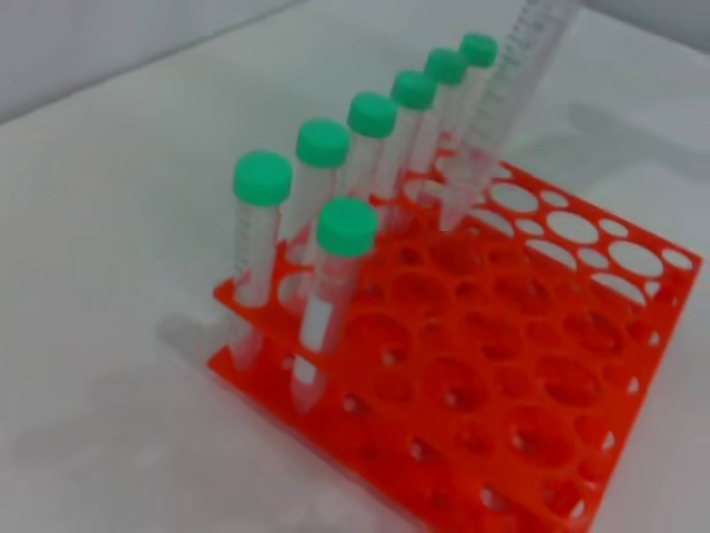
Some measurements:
### Which one is closer up, the surface at (307, 50) or the surface at (203, 340)?
The surface at (203, 340).

### Is the camera closer to the surface at (99, 171) than to the surface at (255, 500)? Answer yes or no.
No.

### Range to the rack seen at (621, 368)?
289 millimeters.

### Is the surface at (658, 189) or is the surface at (359, 242) the farther one from the camera?
The surface at (658, 189).

### Camera distance of the surface at (327, 415)?
295 millimeters.

### Roughly how far is the surface at (255, 500) from the rack seen at (621, 368) in the actual scene?
161 millimeters.

### Work out how far the surface at (99, 171) is from the surface at (307, 50).
241 millimeters.

